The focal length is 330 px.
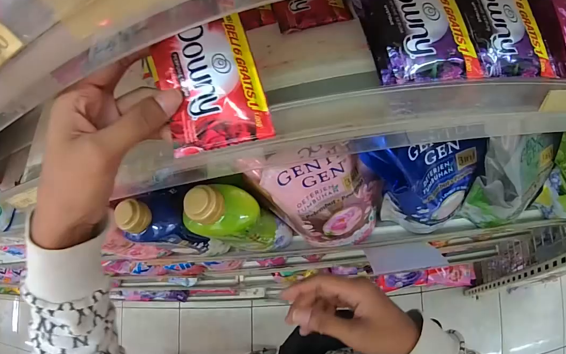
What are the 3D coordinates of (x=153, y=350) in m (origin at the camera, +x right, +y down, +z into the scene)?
(-0.599, 0.818, 1.312)

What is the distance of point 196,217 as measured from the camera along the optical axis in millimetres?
333

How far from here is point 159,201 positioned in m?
0.406

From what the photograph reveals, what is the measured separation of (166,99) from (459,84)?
0.194 m

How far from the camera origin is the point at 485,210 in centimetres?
39.6

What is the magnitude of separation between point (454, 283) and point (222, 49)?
1.161 meters

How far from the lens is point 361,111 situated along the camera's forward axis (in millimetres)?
233

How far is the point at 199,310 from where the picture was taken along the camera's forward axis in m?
1.425

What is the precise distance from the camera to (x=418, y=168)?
0.338 m

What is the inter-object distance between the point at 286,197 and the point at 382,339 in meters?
0.178

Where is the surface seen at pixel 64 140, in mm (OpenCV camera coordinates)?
(-125, -26, 161)

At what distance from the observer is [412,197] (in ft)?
1.192

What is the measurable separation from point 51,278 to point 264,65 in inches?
9.86

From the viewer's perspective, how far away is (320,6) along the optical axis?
11.46 inches

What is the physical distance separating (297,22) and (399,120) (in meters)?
0.140

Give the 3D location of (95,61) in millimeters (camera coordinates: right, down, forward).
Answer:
(-96, -65, 147)

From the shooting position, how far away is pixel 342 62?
0.271 metres
